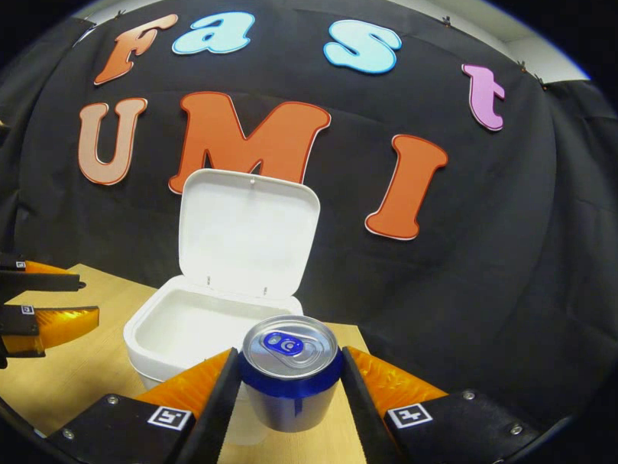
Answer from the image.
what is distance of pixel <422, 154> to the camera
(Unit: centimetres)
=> That's 51.4 centimetres.
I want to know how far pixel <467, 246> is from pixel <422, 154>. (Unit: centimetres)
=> I get 32.9 centimetres.
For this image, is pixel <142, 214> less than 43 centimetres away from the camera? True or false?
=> false
